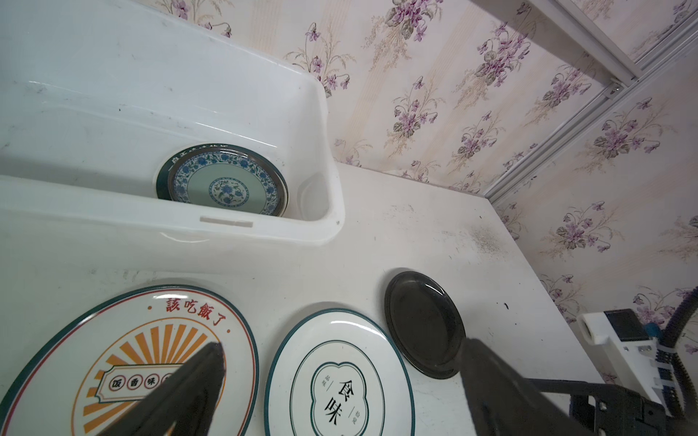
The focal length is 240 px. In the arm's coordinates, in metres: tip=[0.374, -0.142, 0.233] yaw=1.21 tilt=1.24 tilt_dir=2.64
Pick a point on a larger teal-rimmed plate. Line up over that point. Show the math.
Larger teal-rimmed plate: pixel (338, 382)
Where the gripper would land: (255, 419)
Offset right in the picture ≈ 0.087 m
Offset up in the picture ≈ 0.034 m
Picture right, in the arm's axes = (cos(yaw), sin(yaw)) = (cos(1.21), sin(1.21)) = (0.353, 0.936)
Picture up, in the arm's axes = (-sin(yaw), cos(yaw)) = (-0.936, 0.353)
Move = offset right × picture right + offset up × picture up = 0.087 × (0.353, 0.936) + 0.034 × (-0.936, 0.353) = (-0.001, 0.093) m
Goal = tip + move = (0.374, -0.142) + (-0.001, 0.093) = (0.373, -0.049) m
Distance to move = √((-0.001)² + 0.093²) = 0.093 m
Lined up to begin with (within 0.02 m)? 0.093 ≥ 0.02, so no
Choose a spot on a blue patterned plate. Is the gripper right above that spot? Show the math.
Blue patterned plate: pixel (224, 176)
Where the gripper would land: (255, 419)
Offset right in the picture ≈ -0.113 m
Offset up in the picture ≈ 0.267 m
Picture right, in the arm's axes = (cos(yaw), sin(yaw)) = (cos(1.21), sin(1.21)) = (0.353, 0.936)
Picture up, in the arm's axes = (-sin(yaw), cos(yaw)) = (-0.936, 0.353)
Move = offset right × picture right + offset up × picture up = -0.113 × (0.353, 0.936) + 0.267 × (-0.936, 0.353) = (-0.290, -0.012) m
Goal = tip + move = (0.374, -0.142) + (-0.290, -0.012) = (0.084, -0.154) m
Distance to move = √((-0.290)² + (-0.012)²) = 0.290 m
Lined up (within 0.02 m)? 0.290 ≥ 0.02, so no
